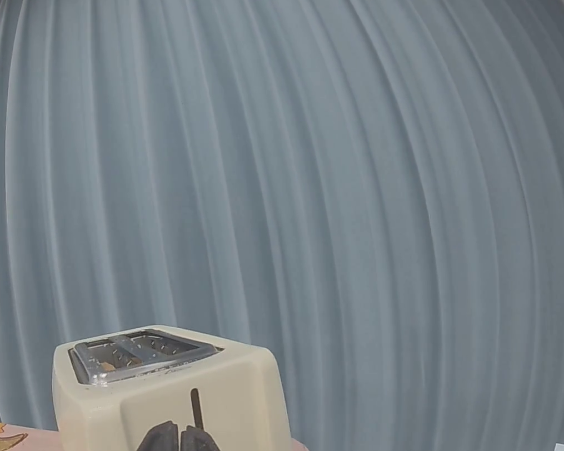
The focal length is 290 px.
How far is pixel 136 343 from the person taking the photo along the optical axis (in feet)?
0.651

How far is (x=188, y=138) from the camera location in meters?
0.899

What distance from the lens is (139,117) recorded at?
0.843 meters

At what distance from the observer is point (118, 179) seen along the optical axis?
0.823 metres

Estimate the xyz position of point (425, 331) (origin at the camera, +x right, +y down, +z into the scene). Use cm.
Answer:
(44.6, 29.1, 83.3)

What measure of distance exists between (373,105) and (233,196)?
526mm

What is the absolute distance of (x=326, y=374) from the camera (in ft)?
2.580

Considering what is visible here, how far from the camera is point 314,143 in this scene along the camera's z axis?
905 millimetres

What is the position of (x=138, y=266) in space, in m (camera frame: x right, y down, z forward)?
(-0.426, 0.116, 0.790)

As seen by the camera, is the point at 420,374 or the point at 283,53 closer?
the point at 420,374

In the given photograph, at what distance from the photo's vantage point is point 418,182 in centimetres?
89.1

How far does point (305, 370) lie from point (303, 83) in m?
0.877

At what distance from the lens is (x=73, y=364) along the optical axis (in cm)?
16.0

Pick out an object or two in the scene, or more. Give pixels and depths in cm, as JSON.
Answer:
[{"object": "toaster", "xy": [172, 409], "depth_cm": 10.7}]

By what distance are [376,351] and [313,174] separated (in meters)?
0.541

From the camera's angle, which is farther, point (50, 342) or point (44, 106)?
point (44, 106)

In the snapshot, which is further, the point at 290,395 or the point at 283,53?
the point at 283,53

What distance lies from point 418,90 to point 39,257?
4.646 feet
